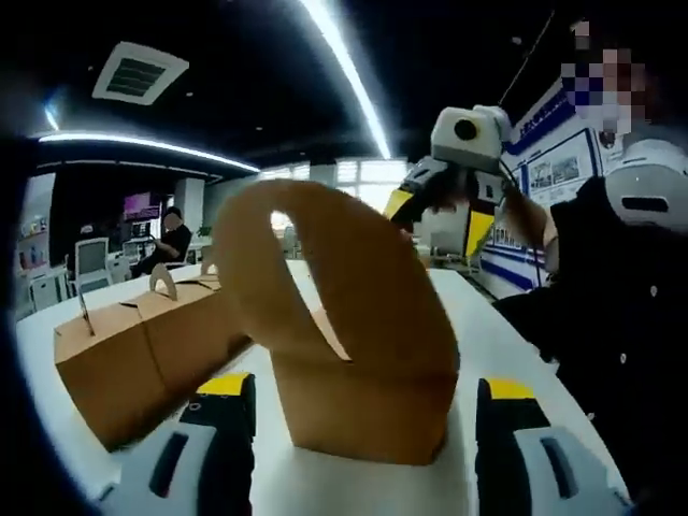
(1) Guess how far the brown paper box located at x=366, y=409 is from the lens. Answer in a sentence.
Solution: I'd estimate 0.10 m.
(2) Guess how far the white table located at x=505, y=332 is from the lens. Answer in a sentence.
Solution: I'd estimate 0.30 m.
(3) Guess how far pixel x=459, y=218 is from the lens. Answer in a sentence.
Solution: I'd estimate 4.04 m.
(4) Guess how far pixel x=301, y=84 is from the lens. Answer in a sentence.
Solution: I'd estimate 1.79 m.
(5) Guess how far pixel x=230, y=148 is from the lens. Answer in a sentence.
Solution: I'd estimate 3.32 m.
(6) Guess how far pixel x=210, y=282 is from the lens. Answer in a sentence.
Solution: I'd estimate 0.23 m.
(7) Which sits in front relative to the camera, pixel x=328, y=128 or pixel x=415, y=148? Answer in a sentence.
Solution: It's pixel x=328, y=128.
